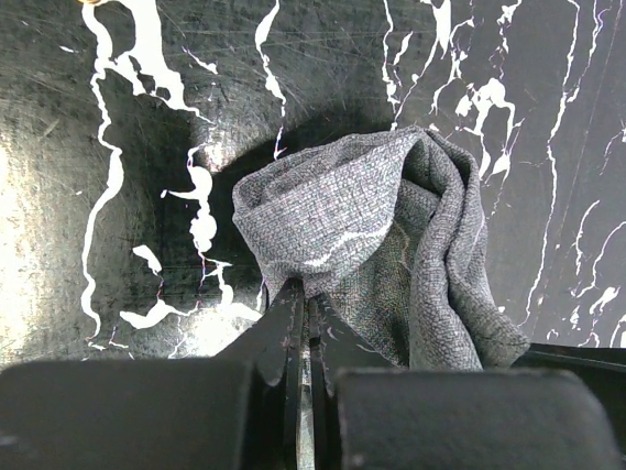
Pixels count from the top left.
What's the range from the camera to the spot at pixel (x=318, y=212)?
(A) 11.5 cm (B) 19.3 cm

A

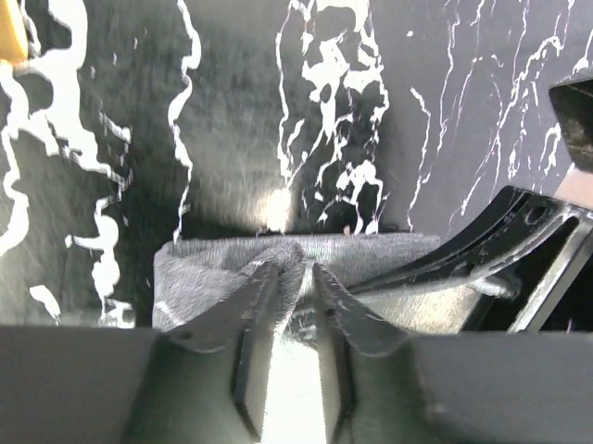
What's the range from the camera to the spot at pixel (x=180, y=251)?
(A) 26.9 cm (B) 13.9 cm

B

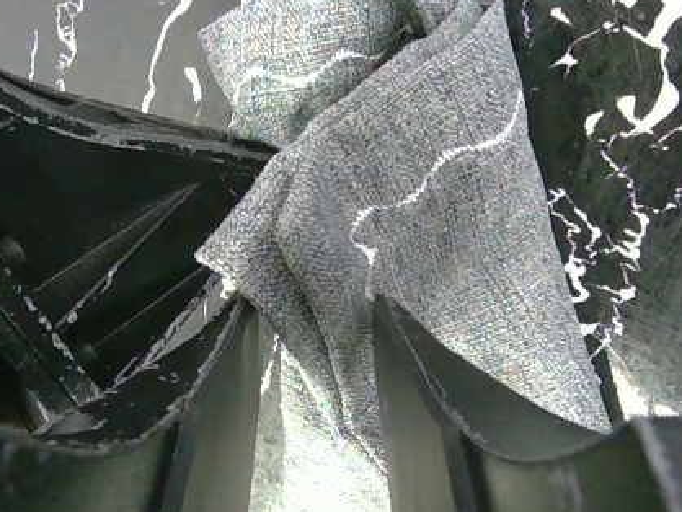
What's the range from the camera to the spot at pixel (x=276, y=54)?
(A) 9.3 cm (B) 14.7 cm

B

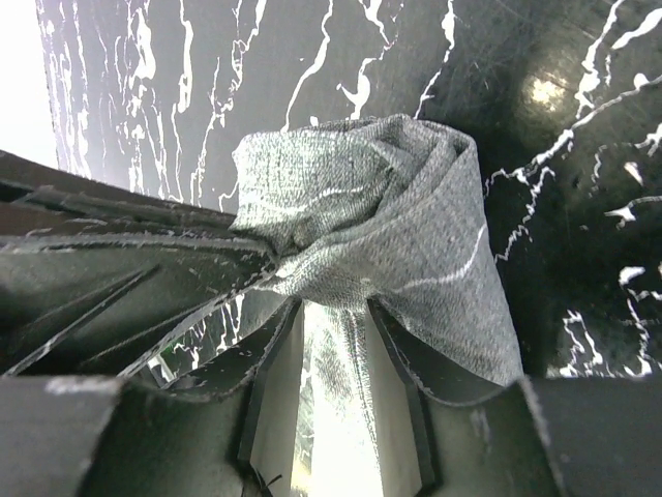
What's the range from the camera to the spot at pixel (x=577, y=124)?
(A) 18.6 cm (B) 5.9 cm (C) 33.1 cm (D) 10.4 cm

D

